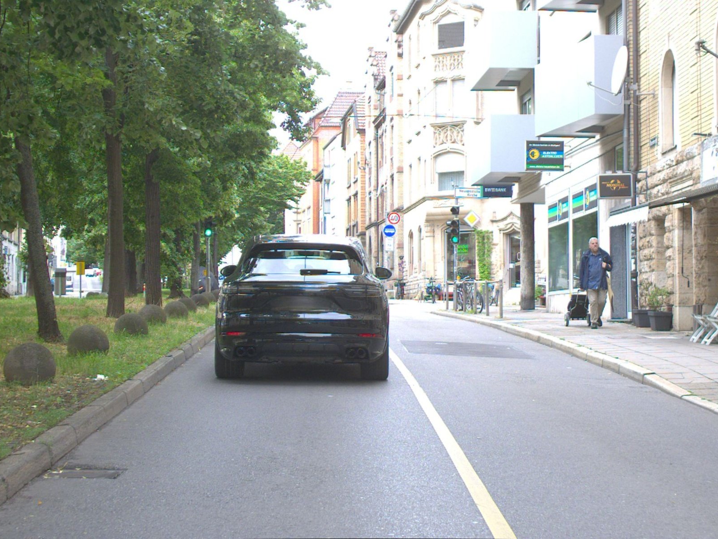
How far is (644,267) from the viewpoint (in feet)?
102

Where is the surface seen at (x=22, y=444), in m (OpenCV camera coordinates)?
(-2.25, 1.16, 10.29)

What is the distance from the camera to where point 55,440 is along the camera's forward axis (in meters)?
10.8

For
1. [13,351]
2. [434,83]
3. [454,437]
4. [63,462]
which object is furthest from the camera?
[434,83]

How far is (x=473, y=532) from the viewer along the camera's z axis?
842cm

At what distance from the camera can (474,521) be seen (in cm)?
875

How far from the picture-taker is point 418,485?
9.98m

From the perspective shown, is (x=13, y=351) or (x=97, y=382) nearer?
(x=97, y=382)

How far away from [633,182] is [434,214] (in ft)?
149

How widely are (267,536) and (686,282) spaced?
69.2ft

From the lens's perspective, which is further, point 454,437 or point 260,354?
point 260,354

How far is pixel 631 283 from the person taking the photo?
33.5m

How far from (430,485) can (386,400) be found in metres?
5.41

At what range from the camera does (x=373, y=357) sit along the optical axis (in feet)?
54.1

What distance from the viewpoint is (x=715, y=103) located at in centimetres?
2624

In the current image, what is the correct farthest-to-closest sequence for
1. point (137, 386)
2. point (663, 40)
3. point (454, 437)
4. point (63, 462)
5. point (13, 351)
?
point (663, 40)
point (13, 351)
point (137, 386)
point (454, 437)
point (63, 462)

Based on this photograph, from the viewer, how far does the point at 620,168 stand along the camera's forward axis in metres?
34.4

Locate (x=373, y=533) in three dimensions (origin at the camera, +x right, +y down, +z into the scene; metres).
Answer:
(0.08, 1.42, 8.37)

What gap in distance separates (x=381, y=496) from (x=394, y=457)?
5.81ft

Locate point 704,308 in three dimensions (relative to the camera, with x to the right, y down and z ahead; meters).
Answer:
(6.28, 0.70, 27.93)

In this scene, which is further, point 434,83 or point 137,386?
point 434,83

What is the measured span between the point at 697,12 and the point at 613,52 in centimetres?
367

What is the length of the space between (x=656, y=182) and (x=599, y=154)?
6.29 m
